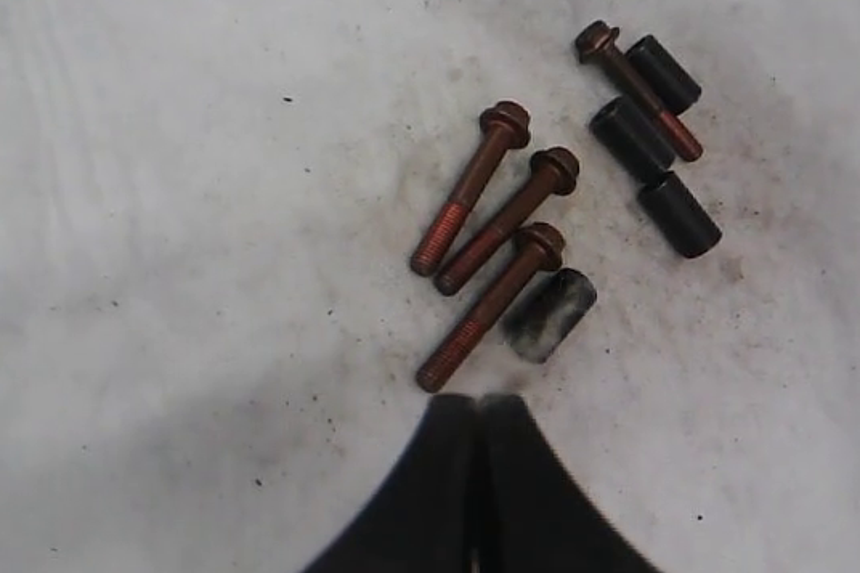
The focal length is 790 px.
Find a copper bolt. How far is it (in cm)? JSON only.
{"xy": [596, 44], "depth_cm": 32.4}
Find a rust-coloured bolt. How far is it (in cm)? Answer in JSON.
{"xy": [539, 241], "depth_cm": 28.0}
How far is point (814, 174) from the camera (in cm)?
39.1
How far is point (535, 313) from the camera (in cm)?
27.2
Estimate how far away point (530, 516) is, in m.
0.083
